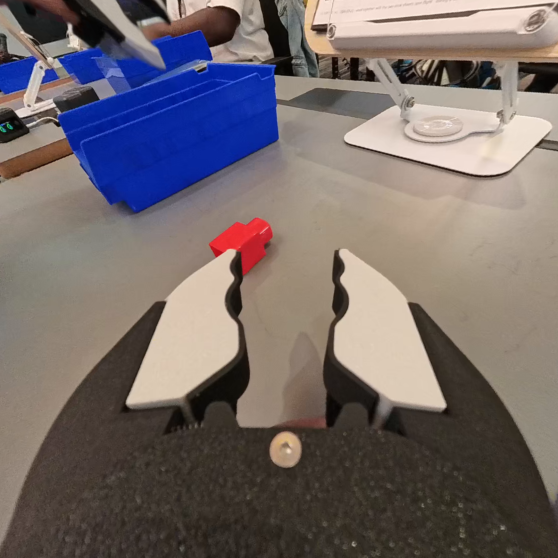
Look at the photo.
### Checking: how far is the white stand at <447, 136> from my camera right now, in cm?
32.7

### So how far away from us is the grey table at <414, 246> in this picture, in cm?
23.0

### What's the depth to the blue bin at <171, 143>, in cm?
33.9

### How far away does the point at <251, 409> sit from the point where this was shot, in cm?
17.1

